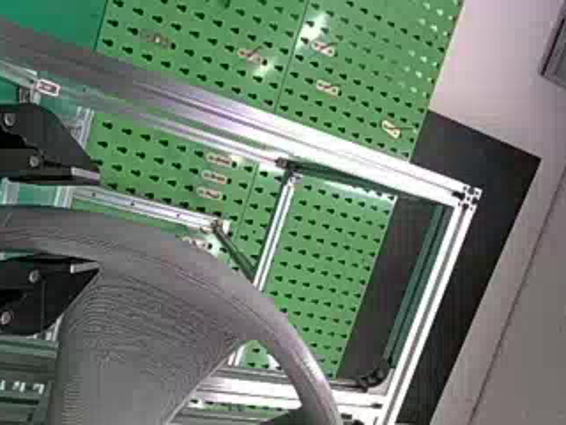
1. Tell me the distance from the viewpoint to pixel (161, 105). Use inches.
9.0 in.
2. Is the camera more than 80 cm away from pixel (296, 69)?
Yes.
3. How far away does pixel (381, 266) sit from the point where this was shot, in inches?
54.5 in.
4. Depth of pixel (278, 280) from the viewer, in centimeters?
120.4 cm.
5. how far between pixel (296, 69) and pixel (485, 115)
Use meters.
0.824 m.
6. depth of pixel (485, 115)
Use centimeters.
150.7 cm.
